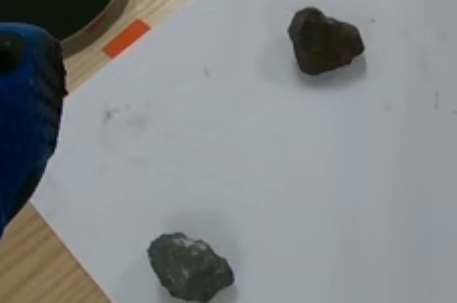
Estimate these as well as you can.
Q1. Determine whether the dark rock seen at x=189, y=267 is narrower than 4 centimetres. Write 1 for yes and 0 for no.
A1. 1

